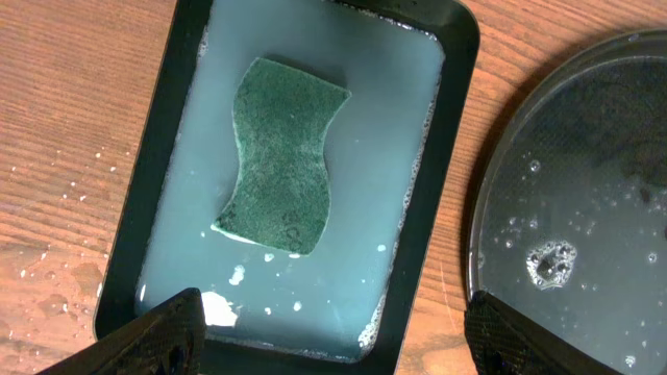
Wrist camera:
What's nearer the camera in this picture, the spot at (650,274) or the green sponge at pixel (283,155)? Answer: the green sponge at pixel (283,155)
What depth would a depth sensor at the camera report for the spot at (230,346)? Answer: 23.8 cm
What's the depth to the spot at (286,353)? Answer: 24.7 cm
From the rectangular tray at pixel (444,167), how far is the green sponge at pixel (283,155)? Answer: 10.9 cm
